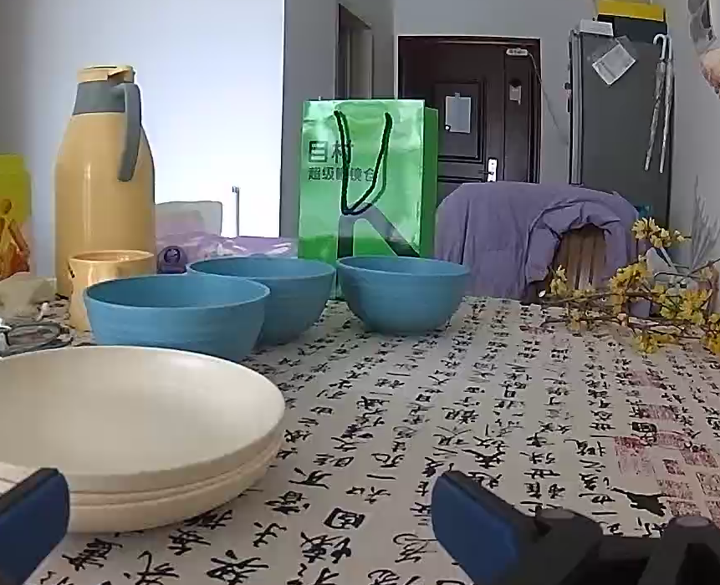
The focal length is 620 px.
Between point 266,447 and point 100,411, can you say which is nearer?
point 266,447

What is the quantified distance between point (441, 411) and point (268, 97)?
284.1 centimetres

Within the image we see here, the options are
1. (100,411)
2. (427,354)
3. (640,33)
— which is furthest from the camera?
(640,33)

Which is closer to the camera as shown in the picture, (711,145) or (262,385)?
(262,385)

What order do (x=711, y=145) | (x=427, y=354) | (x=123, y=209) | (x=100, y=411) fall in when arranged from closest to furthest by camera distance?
(x=100, y=411), (x=427, y=354), (x=123, y=209), (x=711, y=145)

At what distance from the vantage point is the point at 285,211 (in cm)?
318.9

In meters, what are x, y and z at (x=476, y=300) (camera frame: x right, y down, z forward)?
(0.167, 0.010, 0.883)

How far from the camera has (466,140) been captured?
4.987 meters

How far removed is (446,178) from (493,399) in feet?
15.535

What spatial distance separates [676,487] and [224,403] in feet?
0.945

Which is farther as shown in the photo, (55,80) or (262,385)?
(55,80)

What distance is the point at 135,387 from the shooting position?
391mm

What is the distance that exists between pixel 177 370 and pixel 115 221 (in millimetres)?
425

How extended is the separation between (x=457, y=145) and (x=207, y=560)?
5.023m

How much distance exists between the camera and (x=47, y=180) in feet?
11.447

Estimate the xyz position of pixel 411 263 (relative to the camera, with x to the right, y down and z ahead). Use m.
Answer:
(0.061, -0.034, 0.741)

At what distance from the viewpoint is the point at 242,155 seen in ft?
10.224

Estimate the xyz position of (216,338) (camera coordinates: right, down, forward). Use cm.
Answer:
(-10.1, 3.3, 42.9)

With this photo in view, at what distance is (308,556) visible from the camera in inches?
10.12

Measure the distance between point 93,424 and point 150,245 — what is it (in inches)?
18.22

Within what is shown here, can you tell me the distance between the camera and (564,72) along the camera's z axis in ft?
14.984

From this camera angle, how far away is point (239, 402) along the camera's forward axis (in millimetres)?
364

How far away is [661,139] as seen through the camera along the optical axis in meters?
2.923
